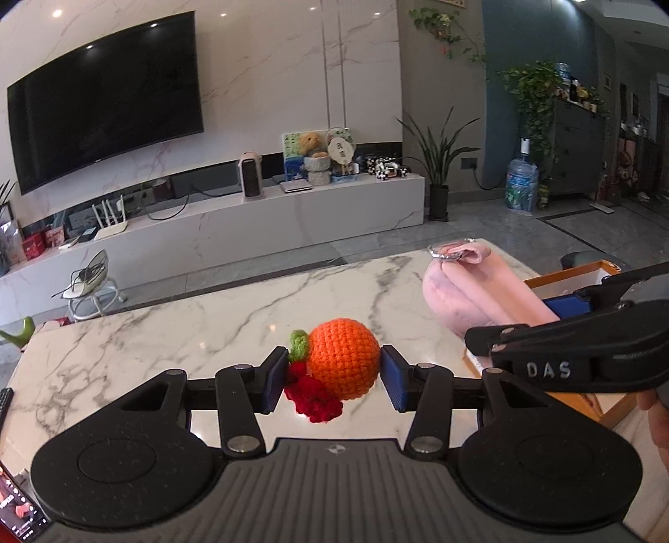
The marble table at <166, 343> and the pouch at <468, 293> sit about 1.6 feet from each other.
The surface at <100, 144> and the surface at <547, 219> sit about 9.8 feet from each other.
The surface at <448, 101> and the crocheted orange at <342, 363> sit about 7.5 feet from each other.
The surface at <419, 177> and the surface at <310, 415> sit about 6.1 feet from each other.
